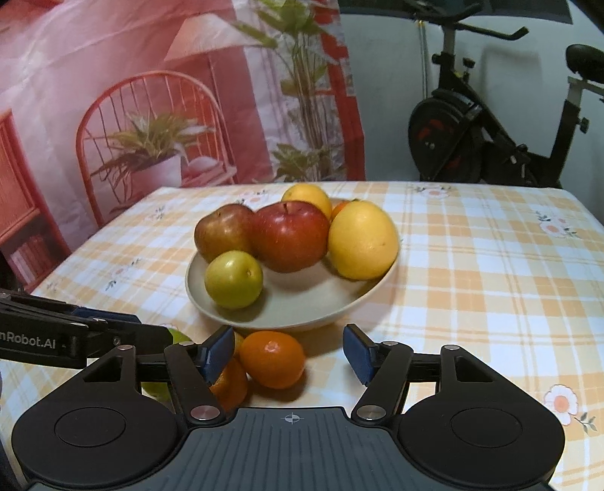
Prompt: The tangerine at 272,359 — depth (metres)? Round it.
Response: 0.15 metres

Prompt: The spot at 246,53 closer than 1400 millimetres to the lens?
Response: yes

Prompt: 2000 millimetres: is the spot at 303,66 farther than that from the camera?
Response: no

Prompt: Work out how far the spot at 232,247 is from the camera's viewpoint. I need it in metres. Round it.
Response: 0.25 metres

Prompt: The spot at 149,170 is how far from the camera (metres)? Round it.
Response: 0.65 metres

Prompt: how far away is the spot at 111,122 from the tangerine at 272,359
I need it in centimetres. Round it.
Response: 71 centimetres

